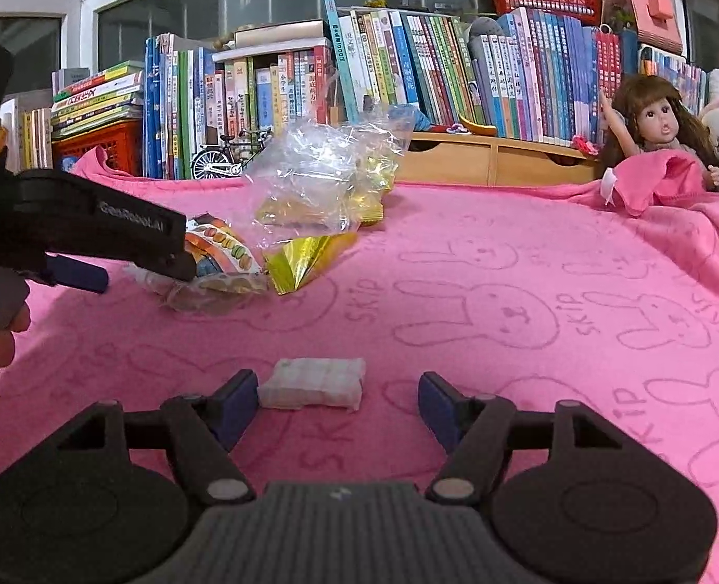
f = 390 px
Okay, the spot at (439,322) versus the spot at (330,382): which one's closer to the camera? Reply in plain English. -> Between the spot at (330,382) and the spot at (439,322), the nearer to the camera turns out to be the spot at (330,382).
Okay, the spot at (656,249) versus the spot at (519,390): which one's closer to the camera? Reply in plain English. -> Between the spot at (519,390) and the spot at (656,249), the nearer to the camera turns out to be the spot at (519,390).
Okay, the spot at (145,255) versus the spot at (267,45): which one's closer to the camera? Reply in plain English. -> Between the spot at (267,45) and the spot at (145,255), the nearer to the camera turns out to be the spot at (145,255).
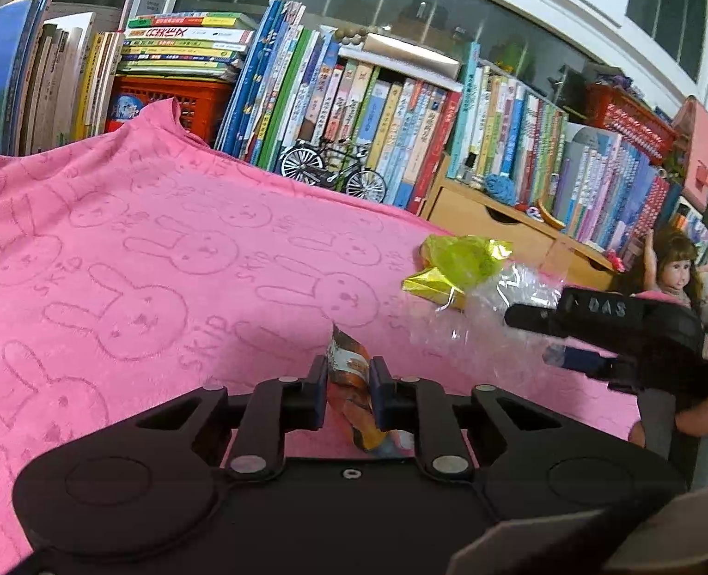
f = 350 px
Okay, the model bicycle at pixel (331,168) versus the pink towel at pixel (146,267): which one's closer to the camera? Reply in plain English. -> Between the pink towel at pixel (146,267) and the model bicycle at pixel (331,168), the nearer to the camera turns out to be the pink towel.
Okay, the spot at (565,25) versus the yellow wrapper at pixel (460,267): which one's closer to the camera? Reply in plain English. -> Between the yellow wrapper at pixel (460,267) and the spot at (565,25), the nearer to the camera turns out to be the yellow wrapper at pixel (460,267).
Okay, the spot at (291,340) versus the spot at (261,212): which one's closer to the camera? Reply in plain English. -> Between the spot at (261,212) and the spot at (291,340), the nearer to the camera turns out to be the spot at (291,340).
